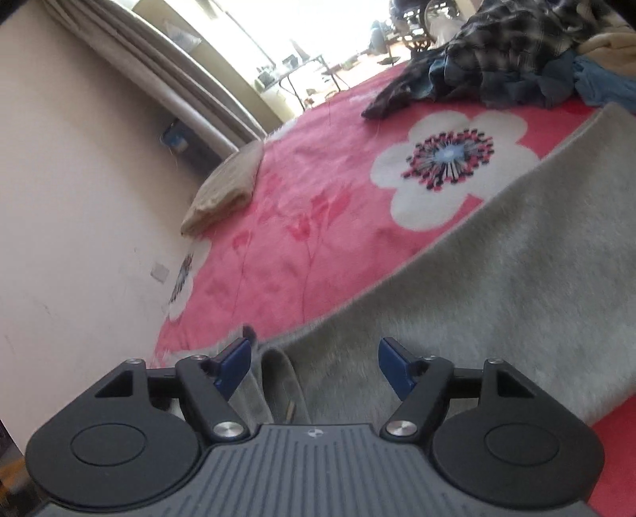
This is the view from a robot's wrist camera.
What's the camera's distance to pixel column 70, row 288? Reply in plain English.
Seen from the camera, pixel column 70, row 288 lies at a depth of 899 mm.
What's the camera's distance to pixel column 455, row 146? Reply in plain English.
Seen from the camera, pixel column 455, row 146 lies at a depth of 350 mm.
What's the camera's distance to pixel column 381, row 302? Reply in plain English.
Seen from the camera, pixel column 381, row 302 lies at a depth of 255 mm.
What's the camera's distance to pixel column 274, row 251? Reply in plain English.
Seen from the camera, pixel column 274, row 251 lies at a depth of 479 mm.
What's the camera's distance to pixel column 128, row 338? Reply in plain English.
Seen from the camera, pixel column 128, row 338 lies at a depth of 1072 mm.
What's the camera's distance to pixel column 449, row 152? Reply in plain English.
Seen from the camera, pixel column 449, row 152 lies at a depth of 351 mm.
